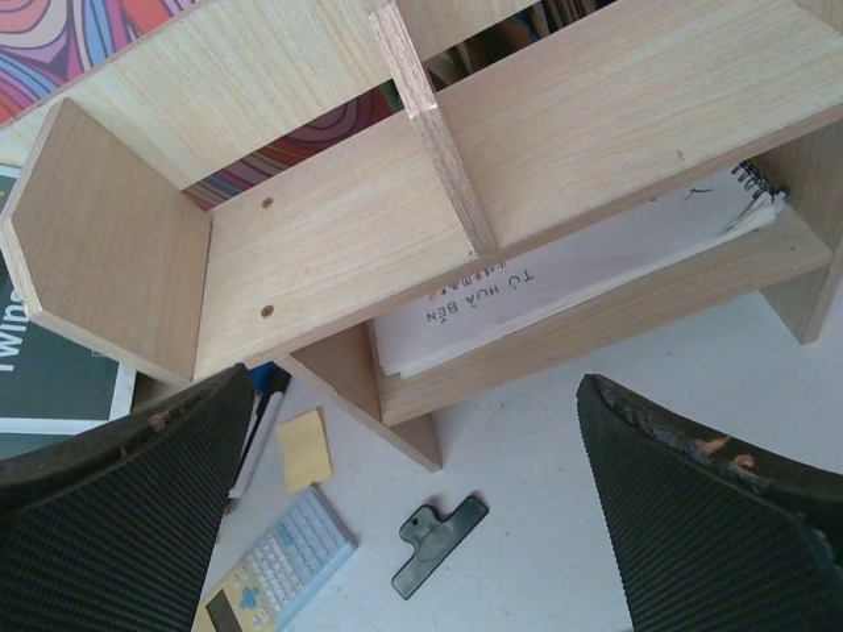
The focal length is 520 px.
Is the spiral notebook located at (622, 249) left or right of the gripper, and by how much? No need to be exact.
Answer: Something like 137mm right.
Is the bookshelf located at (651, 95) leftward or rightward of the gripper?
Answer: Right for the bookshelf located at (651, 95).
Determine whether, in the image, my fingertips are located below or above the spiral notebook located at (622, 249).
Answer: In the image, the fingertips are below the spiral notebook located at (622, 249).
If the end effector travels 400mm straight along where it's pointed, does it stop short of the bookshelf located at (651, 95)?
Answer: Nope.
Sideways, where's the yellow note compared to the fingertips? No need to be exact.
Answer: Around 128mm left.
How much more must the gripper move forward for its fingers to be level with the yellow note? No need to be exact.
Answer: Still 178mm.
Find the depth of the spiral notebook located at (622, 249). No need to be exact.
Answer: About 354mm.
